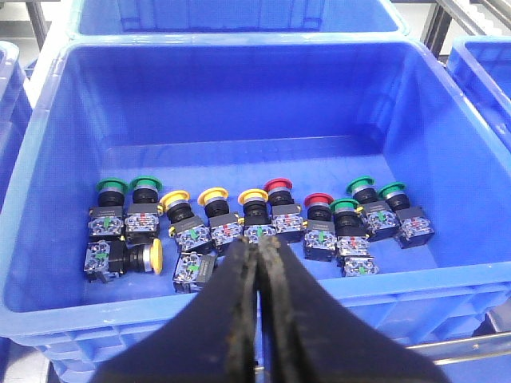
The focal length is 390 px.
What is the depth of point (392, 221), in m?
0.47
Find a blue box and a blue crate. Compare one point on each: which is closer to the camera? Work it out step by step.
Blue box: at (492, 93), depth ≈ 43.5 cm
Blue crate: at (94, 16), depth ≈ 53.9 cm
Compare the depths: 43.5 < 53.9
Closer: blue box
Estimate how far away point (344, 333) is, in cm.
6.5
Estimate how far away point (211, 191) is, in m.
0.47
